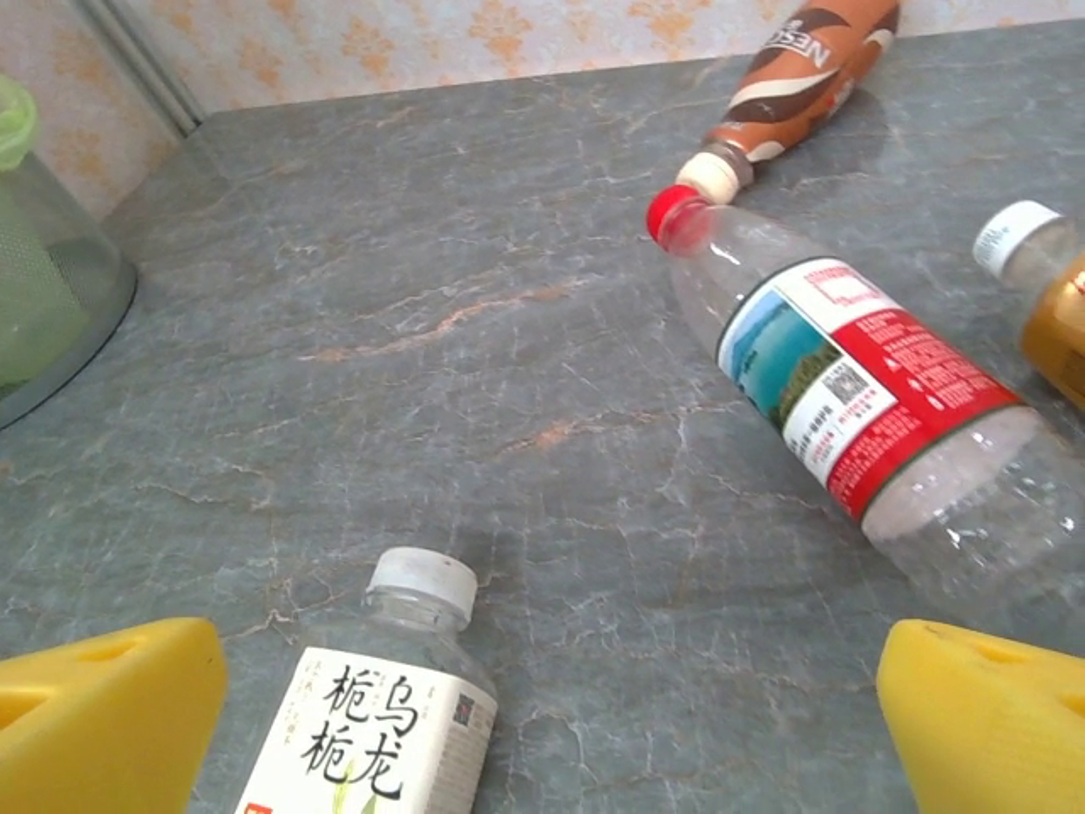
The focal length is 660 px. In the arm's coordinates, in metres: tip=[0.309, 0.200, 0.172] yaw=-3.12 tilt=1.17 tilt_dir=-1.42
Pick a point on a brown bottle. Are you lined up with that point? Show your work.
Brown bottle: pixel (819, 55)
Where the gripper would land if it went straight down: below the picture
Error right in the picture ≈ 0.122 m
Error up in the picture ≈ 0.340 m
Picture right, in the arm's axes = (cos(yaw), sin(yaw)) = (cos(-3.12), sin(-3.12)) = (-1.000, -0.022)
Picture up, in the arm's axes = (-sin(yaw), cos(yaw)) = (0.022, -1.000)
Move = error right × picture right + error up × picture up = 0.122 × (-1.000, -0.022) + 0.340 × (0.022, -1.000) = (-0.115, -0.343) m
Goal = tip + move = (0.309, 0.200) + (-0.115, -0.343) = (0.194, -0.143) m
Length of the move = √((-0.115)² + (-0.343)²) = 0.362 m
Lined up (within 0.02 m)? 0.362 ≥ 0.02, so no
